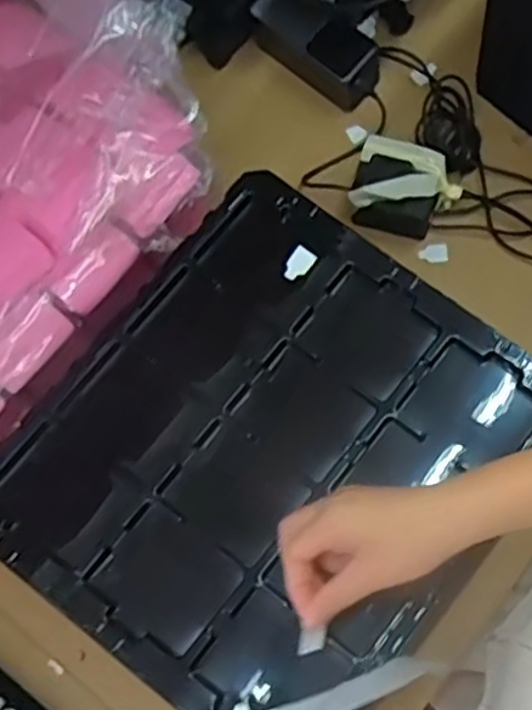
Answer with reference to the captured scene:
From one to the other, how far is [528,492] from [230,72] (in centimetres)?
56.6

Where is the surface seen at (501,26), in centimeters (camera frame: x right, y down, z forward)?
(21.4, -28.7, 66.9)

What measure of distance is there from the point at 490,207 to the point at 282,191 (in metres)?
0.21

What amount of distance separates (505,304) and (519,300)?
1.3cm

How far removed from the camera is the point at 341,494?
16.91 inches

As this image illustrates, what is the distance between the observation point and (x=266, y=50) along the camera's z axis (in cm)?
79.2

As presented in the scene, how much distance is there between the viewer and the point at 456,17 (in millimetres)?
813

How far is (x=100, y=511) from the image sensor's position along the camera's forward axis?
1.877 ft

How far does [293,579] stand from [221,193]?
343mm

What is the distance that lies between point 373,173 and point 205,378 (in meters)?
0.26

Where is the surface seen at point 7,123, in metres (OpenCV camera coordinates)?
(-0.193, -0.173, 0.642)

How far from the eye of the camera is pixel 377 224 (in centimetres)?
72.5

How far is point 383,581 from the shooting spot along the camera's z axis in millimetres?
412

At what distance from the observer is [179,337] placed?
0.61 metres

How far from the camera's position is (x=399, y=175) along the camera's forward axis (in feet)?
2.23

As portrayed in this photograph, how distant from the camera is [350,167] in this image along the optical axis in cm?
71.6

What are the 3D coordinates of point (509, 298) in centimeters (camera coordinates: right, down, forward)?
(23.7, -5.3, 68.6)

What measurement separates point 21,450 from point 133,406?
0.09 metres
